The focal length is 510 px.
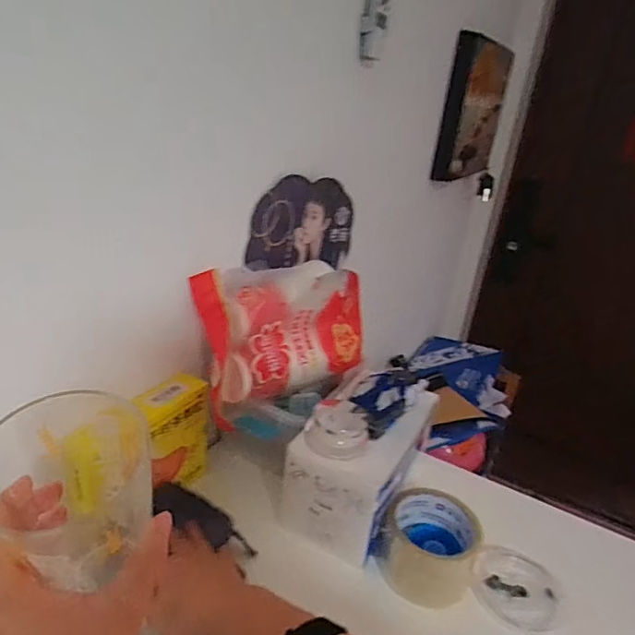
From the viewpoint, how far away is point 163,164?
89.9 centimetres

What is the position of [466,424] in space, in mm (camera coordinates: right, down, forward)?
(315, 225, 1088)

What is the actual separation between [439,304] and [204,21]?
48.19 inches

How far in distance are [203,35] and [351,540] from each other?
80.2 centimetres

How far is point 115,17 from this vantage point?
79.6cm

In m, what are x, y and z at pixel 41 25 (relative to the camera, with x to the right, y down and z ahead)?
(-0.403, -0.427, 0.752)

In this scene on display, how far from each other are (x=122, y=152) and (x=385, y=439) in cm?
66.0

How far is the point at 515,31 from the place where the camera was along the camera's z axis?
5.115ft

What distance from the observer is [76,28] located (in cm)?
77.7

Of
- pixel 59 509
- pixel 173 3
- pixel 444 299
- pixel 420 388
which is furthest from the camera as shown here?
pixel 444 299

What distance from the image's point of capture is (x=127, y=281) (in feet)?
2.976

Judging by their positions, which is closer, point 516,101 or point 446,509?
point 446,509

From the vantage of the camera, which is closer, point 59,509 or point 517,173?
point 59,509

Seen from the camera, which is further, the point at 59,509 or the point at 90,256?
the point at 90,256

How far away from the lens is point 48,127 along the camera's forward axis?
80.1cm

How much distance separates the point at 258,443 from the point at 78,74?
64.5 cm

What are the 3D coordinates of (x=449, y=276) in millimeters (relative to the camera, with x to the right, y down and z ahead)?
(455, -141, 1770)

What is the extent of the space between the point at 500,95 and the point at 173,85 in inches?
36.05

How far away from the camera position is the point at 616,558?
0.592m

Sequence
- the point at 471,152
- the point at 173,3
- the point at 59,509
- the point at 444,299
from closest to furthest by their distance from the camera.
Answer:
1. the point at 59,509
2. the point at 173,3
3. the point at 471,152
4. the point at 444,299

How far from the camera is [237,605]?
1.270 feet

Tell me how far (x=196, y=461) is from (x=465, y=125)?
965 millimetres

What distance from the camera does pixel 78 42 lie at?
0.786m
